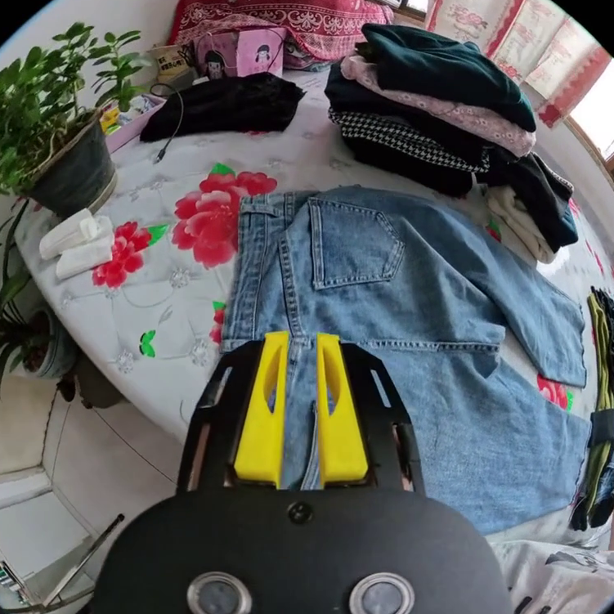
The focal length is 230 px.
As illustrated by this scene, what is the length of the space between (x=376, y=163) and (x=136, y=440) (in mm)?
1438

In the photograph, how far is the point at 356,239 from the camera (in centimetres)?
32.2

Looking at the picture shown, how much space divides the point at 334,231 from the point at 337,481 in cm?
31.4

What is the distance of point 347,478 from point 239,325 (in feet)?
0.804

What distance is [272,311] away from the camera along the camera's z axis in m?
0.282

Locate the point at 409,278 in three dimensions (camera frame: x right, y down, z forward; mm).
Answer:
(147, -44, 312)

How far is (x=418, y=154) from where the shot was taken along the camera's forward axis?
34.2 centimetres

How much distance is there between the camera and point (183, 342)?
26.8 cm

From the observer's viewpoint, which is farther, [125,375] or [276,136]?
[276,136]

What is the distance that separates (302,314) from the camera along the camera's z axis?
0.934 feet

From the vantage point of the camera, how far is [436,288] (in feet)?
0.975

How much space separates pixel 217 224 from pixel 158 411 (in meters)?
0.284

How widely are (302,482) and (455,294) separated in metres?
0.326

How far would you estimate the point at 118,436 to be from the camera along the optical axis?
2.659ft

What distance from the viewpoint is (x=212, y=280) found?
303 millimetres

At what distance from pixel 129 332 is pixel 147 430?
3.218 ft

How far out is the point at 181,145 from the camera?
0.400 meters

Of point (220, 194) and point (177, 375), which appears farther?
point (220, 194)

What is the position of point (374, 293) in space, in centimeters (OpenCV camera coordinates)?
(9.0, -1.9, 30.2)

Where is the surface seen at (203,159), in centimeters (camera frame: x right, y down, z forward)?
(-20.7, -30.3, 38.5)

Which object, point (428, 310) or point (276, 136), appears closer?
point (428, 310)
